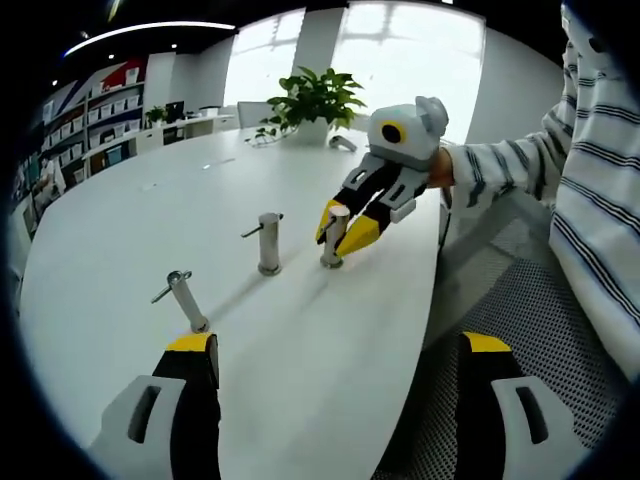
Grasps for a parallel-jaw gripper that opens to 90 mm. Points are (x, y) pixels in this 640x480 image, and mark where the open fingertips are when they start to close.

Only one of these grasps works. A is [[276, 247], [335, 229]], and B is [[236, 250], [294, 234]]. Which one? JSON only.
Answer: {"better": "B", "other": "finger_hits_object"}

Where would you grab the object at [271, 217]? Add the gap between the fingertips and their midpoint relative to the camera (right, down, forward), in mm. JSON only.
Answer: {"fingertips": [[231, 251], [300, 234]], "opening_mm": 76, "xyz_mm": [-68, -2, 207]}

